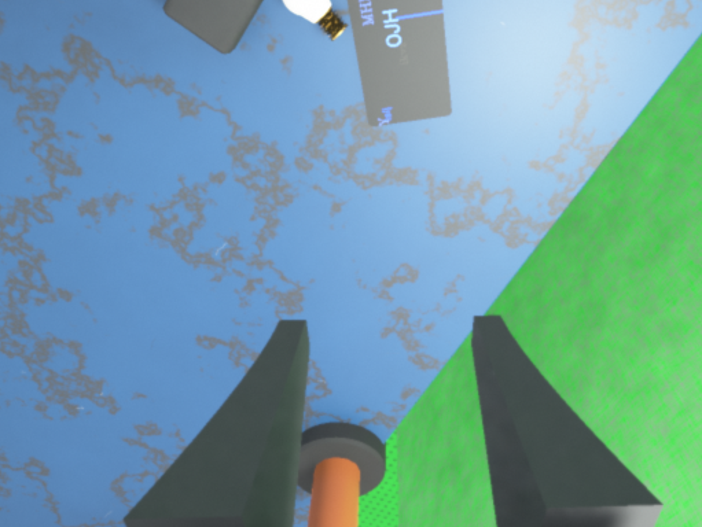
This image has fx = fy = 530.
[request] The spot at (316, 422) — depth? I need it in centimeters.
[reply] About 49.9 cm.
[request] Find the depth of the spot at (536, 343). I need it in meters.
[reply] Maybe 0.864 m.
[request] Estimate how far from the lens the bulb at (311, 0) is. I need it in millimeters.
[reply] I'd estimate 284 mm.
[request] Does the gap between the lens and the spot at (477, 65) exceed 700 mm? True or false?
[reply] False
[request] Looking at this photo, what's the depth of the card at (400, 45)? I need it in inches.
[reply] Somewhere near 12.3 in.
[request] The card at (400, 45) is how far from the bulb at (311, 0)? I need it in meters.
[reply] 0.060 m
